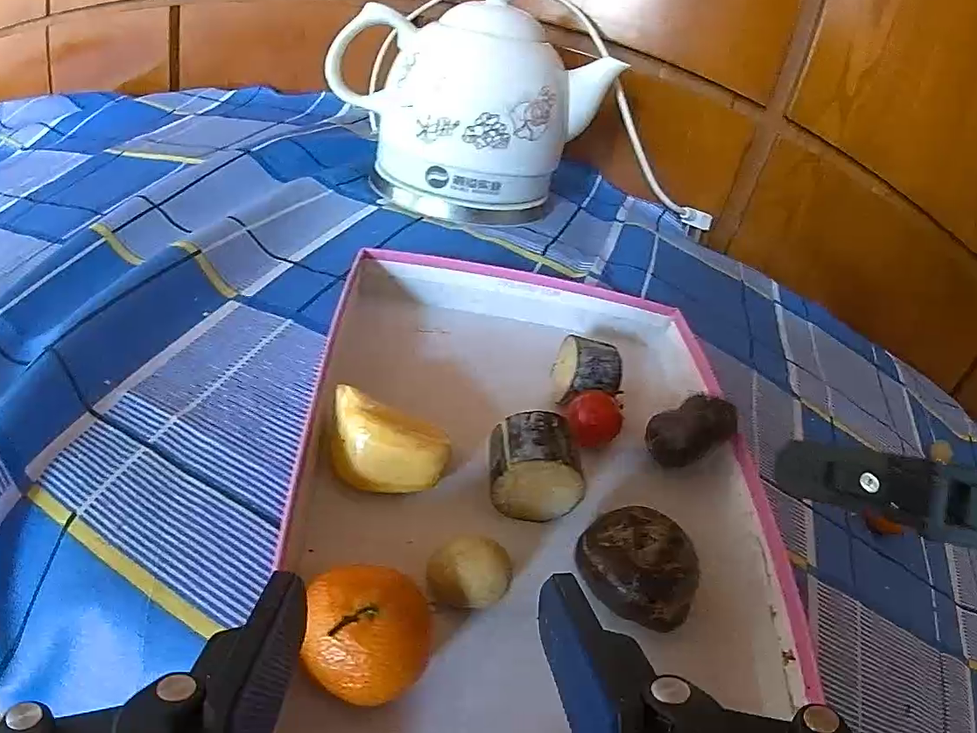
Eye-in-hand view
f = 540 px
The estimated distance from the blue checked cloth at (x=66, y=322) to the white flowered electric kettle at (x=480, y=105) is 29.5 cm.
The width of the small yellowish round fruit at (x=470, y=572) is 2.8 cm.
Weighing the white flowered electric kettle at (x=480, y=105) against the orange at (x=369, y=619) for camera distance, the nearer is the orange.
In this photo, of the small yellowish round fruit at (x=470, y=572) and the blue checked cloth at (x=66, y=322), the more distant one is the blue checked cloth.
